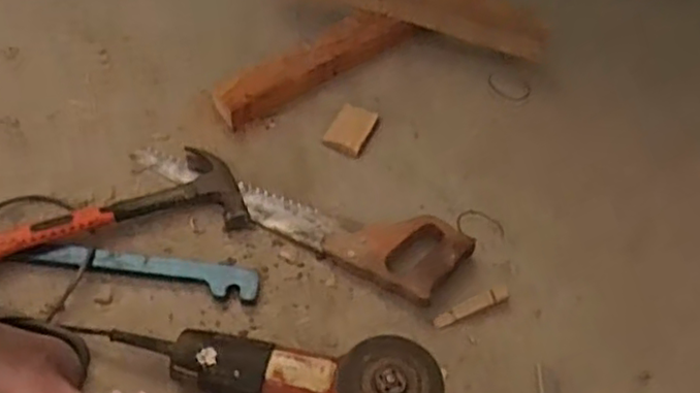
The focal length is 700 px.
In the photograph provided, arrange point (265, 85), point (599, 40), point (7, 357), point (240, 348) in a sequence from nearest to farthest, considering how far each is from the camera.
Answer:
point (7, 357)
point (240, 348)
point (265, 85)
point (599, 40)

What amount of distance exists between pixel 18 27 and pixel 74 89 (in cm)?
19.3

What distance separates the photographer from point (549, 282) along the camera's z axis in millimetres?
830

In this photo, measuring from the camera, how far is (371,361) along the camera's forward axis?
0.672 m

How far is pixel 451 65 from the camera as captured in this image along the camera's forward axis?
101.7 centimetres

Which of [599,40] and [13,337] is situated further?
[599,40]

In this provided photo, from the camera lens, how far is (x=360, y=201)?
0.887 m

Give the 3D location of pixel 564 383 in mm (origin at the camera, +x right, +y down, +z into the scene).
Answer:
(232, 203, 766)

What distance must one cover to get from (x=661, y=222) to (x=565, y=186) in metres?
0.126

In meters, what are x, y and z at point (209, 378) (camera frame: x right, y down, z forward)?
(-0.140, 0.180, 0.689)

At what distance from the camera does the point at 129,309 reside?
0.786 meters

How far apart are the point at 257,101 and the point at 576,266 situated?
454mm

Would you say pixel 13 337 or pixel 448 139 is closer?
pixel 13 337

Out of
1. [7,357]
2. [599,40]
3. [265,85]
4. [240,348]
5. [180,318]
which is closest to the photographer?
[7,357]

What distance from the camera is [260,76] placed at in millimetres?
942

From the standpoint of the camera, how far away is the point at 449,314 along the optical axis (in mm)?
796

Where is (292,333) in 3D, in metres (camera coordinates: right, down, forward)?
(-0.064, 0.154, 0.781)

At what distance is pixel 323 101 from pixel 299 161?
10.7 centimetres

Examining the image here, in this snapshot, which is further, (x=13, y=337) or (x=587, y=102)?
(x=587, y=102)

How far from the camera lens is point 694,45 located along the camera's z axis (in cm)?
113.8

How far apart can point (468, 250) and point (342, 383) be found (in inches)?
9.78

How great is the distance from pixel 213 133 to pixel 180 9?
30.6cm

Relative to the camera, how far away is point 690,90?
1.123 metres
